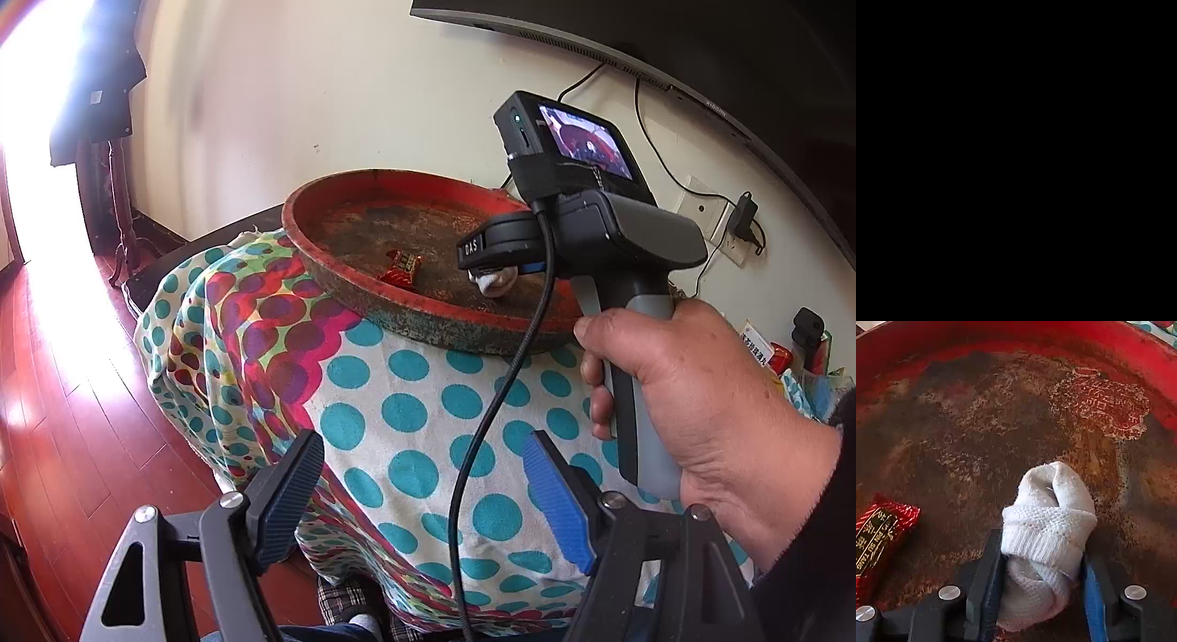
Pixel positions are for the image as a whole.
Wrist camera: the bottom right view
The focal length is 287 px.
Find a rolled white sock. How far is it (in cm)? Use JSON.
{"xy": [1047, 522], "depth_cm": 10.4}
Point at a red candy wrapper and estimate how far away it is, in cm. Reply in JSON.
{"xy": [865, 549], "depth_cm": 10.9}
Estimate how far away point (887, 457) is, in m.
0.162
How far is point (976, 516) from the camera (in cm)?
14.7
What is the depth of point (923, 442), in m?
0.172
